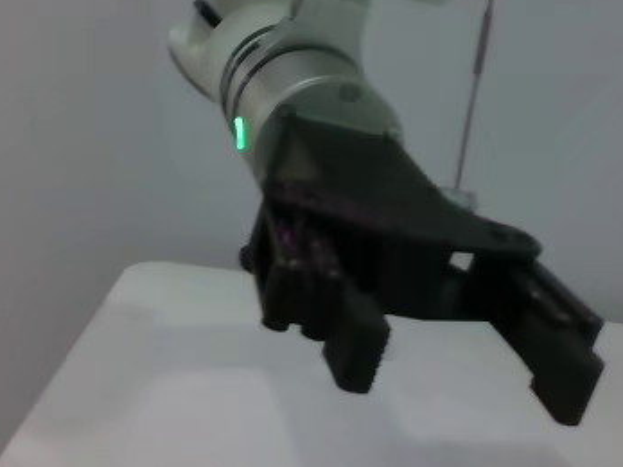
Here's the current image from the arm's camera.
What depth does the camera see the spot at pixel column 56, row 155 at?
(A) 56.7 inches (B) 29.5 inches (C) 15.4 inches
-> B
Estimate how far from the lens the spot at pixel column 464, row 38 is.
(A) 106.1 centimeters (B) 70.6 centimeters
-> B
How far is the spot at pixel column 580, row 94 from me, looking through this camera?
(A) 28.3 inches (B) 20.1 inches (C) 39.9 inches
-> A
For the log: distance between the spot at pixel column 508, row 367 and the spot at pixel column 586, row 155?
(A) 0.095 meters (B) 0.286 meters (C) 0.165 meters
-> C
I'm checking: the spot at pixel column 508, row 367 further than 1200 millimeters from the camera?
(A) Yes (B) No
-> B
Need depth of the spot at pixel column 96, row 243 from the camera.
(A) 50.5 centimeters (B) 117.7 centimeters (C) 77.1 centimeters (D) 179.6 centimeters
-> C
